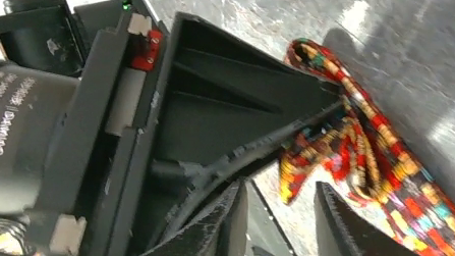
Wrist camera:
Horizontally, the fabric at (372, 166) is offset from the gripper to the right.
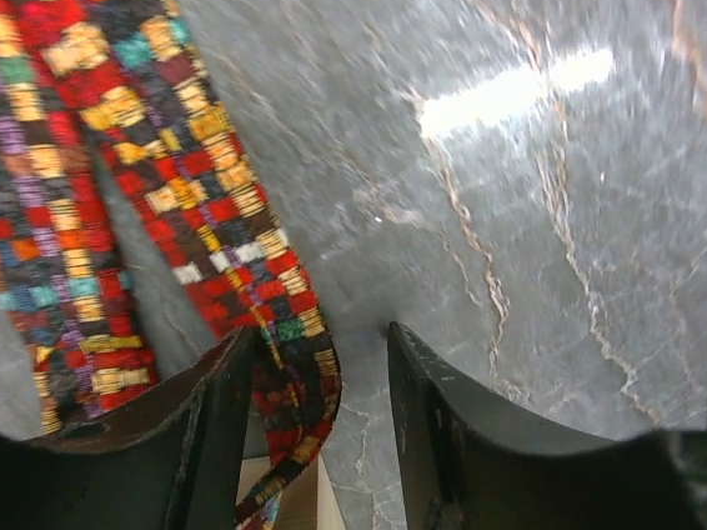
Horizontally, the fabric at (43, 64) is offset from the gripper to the left.
